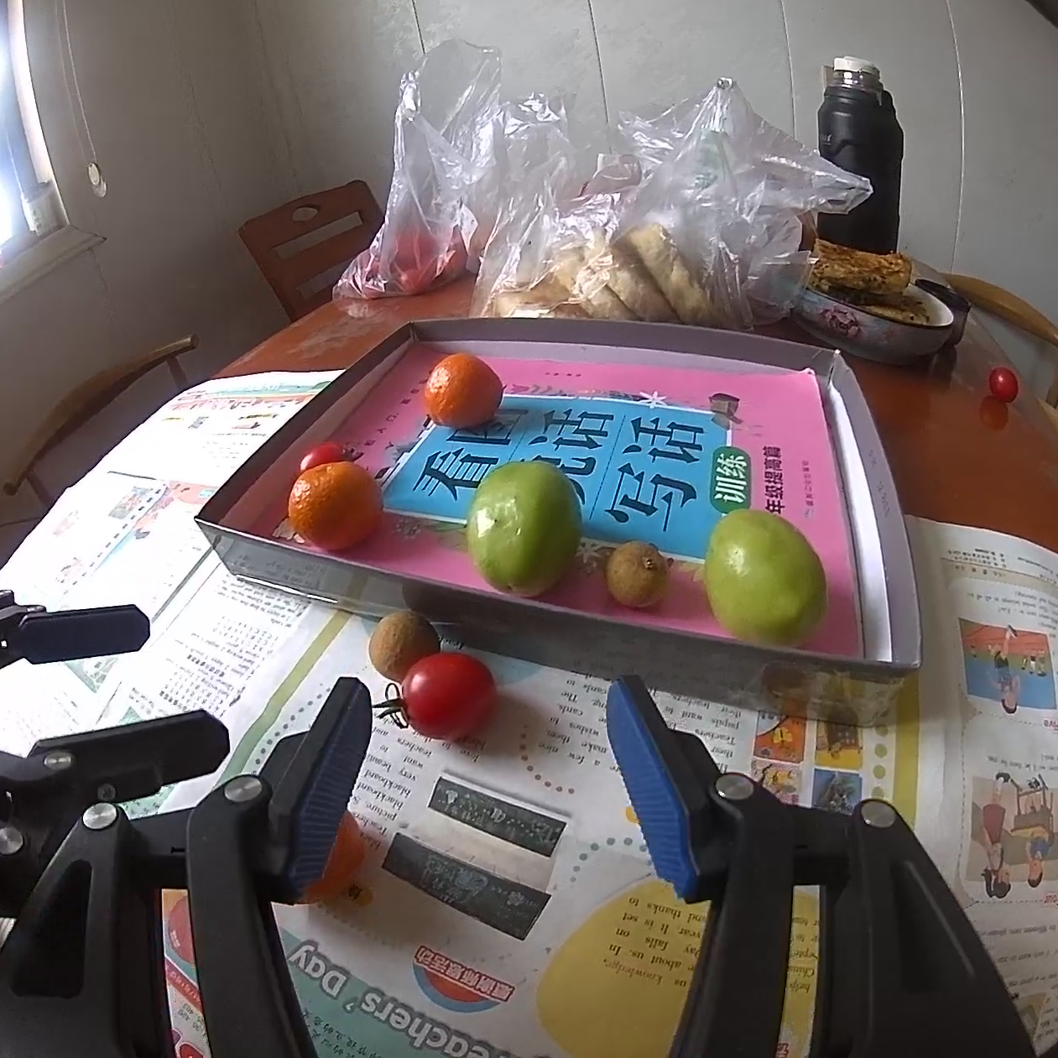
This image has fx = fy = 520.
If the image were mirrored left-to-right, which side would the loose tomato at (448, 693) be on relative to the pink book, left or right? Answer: Right
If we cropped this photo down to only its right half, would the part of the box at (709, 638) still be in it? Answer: Yes
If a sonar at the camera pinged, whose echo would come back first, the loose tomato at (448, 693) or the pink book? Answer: The loose tomato
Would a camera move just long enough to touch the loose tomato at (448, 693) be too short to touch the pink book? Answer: Yes
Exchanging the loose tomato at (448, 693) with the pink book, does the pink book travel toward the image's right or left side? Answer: Left
